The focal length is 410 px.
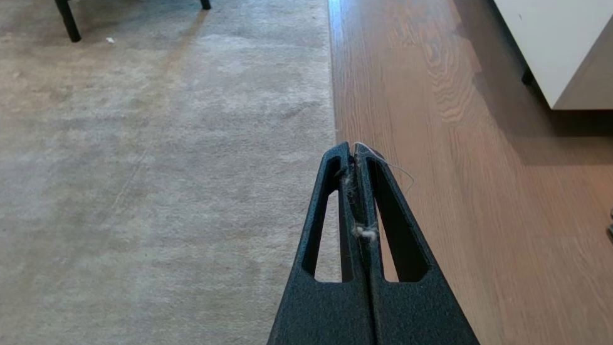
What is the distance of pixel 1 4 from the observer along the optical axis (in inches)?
52.68

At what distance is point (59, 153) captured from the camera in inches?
37.33

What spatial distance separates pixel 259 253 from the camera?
794mm

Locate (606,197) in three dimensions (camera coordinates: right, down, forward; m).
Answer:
(0.658, 0.056, 0.864)

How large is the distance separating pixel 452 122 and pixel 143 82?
0.814 metres

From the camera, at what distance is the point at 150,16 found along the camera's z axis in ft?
4.234

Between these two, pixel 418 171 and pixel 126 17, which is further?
pixel 126 17

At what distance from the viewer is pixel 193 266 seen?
0.780 m

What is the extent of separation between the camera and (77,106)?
104.3cm

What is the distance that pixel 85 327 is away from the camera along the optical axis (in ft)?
2.363

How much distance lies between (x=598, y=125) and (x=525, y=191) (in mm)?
324

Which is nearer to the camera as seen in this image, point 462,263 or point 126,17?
point 462,263

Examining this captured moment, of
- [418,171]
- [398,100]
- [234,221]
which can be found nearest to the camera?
[234,221]

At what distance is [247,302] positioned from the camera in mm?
735

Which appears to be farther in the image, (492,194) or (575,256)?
(492,194)

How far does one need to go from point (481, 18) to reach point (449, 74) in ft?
1.051

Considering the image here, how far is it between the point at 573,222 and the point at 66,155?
3.704 ft

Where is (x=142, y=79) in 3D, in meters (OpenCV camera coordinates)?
(-0.441, -0.248, 1.103)

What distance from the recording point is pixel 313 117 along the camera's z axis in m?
1.016

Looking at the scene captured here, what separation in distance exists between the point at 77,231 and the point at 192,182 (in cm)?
24.4

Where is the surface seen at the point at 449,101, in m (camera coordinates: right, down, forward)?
(0.374, -0.185, 1.051)

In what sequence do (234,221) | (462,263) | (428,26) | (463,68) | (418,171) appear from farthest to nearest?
(428,26) > (463,68) > (418,171) > (234,221) > (462,263)

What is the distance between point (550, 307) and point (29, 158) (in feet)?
3.740
